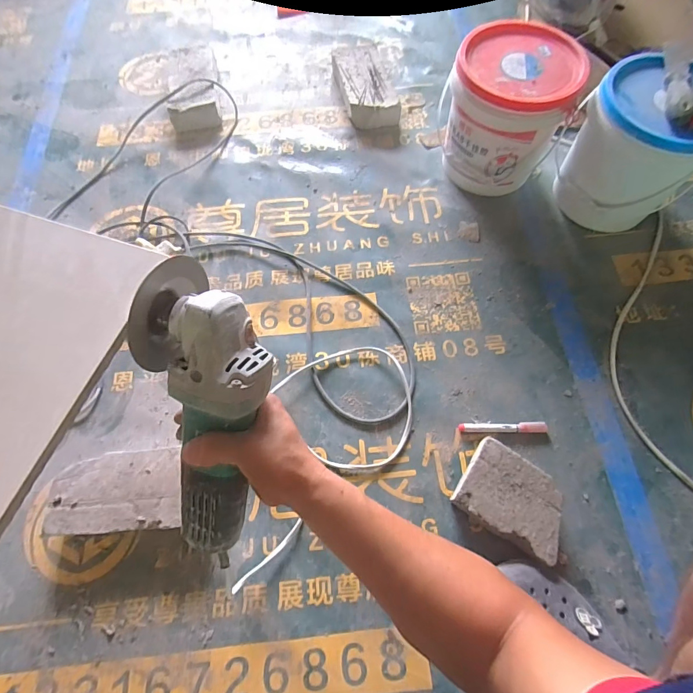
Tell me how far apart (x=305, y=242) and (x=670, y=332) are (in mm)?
643

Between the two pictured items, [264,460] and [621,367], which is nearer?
[264,460]

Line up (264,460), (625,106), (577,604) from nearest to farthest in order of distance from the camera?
(264,460) → (577,604) → (625,106)

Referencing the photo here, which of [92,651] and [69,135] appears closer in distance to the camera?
[92,651]

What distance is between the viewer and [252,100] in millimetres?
881

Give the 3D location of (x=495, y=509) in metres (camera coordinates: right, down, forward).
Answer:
(0.194, 0.212, 0.506)

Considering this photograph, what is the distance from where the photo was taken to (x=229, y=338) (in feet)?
1.01

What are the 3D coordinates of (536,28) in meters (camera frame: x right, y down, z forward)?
(0.320, -0.537, 0.644)

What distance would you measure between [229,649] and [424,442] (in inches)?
14.36

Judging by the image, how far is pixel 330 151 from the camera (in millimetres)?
818

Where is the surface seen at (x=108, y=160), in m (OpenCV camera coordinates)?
(-0.503, -0.391, 0.829)

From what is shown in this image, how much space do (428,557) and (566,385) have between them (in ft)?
1.35

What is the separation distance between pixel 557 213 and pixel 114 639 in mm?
961

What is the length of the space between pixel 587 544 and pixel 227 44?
4.174ft

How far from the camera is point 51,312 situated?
0.922 ft

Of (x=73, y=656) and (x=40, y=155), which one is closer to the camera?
(x=73, y=656)

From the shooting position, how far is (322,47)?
3.073 feet

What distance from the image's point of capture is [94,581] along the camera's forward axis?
1.750 ft

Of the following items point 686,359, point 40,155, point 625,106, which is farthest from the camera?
point 40,155

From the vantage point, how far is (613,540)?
20.98 inches

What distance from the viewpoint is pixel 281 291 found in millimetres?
696

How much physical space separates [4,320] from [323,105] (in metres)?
0.81

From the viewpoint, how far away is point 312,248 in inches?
28.72
